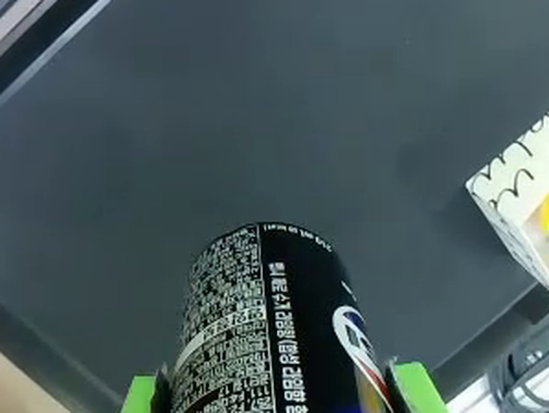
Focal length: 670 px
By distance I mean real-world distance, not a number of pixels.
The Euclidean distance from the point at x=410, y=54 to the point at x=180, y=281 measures 5.6 inches.
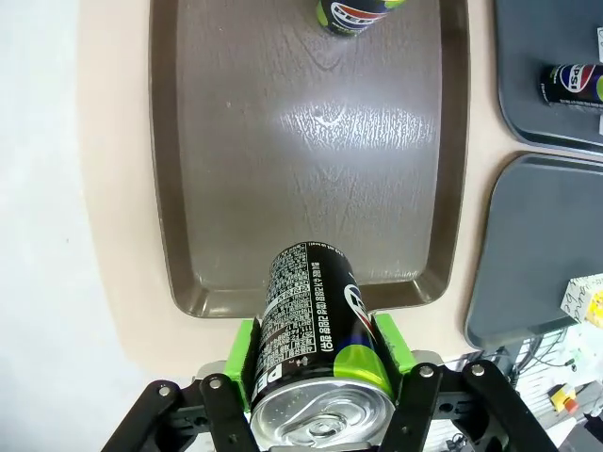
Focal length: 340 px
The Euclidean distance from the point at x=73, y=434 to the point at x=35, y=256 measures 29.1 inches.
